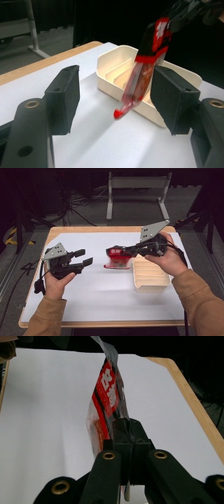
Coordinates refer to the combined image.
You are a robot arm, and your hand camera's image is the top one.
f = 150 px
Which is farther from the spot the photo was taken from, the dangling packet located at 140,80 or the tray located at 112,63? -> It would be the tray.
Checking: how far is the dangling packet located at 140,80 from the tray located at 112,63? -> About 10.9 inches, straight-line.
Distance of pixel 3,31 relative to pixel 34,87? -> It's about 60.2 inches.
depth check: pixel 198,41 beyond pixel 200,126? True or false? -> True.
